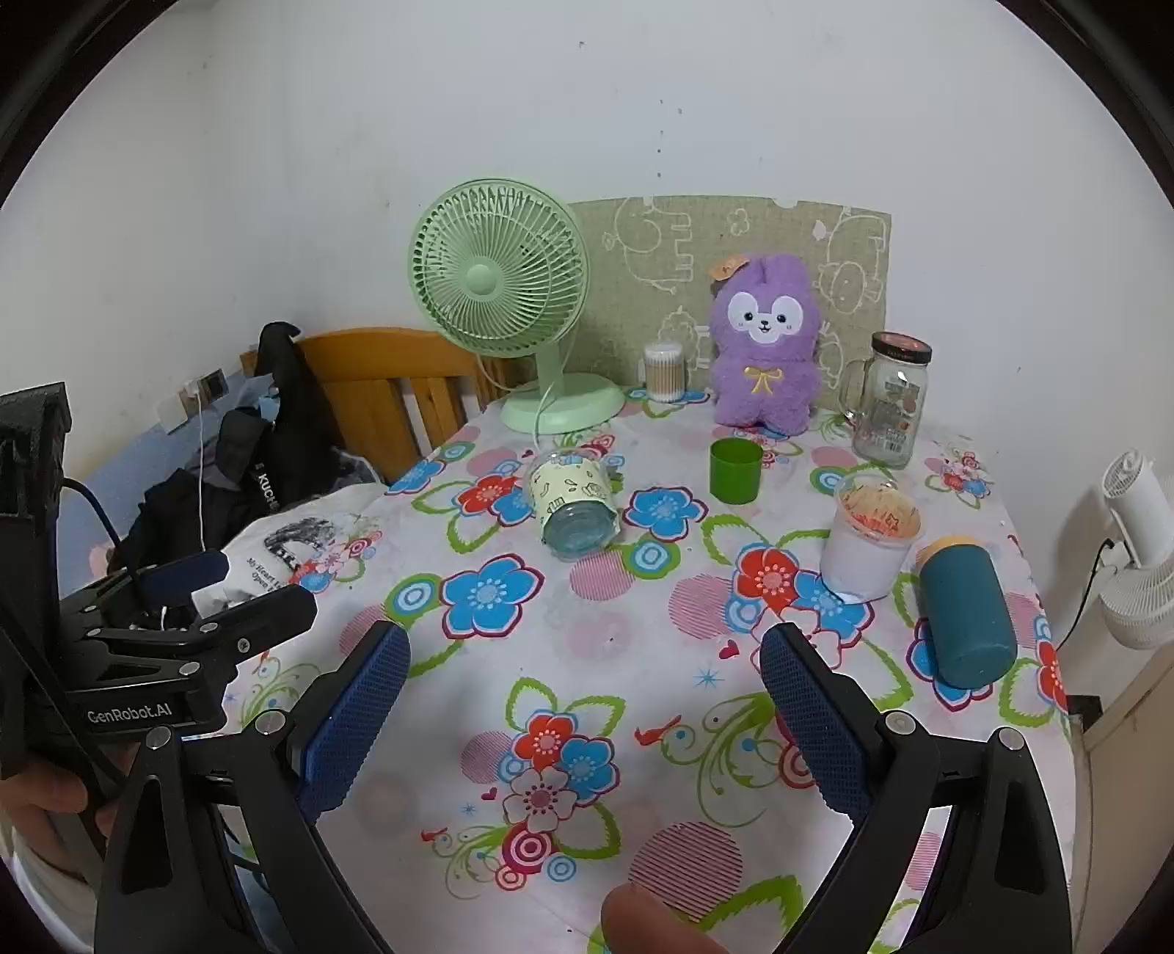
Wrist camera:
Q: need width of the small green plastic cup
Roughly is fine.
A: 0.05 metres
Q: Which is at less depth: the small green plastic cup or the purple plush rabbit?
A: The small green plastic cup
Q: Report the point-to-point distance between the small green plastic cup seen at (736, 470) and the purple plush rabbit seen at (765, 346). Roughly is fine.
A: 0.18 metres
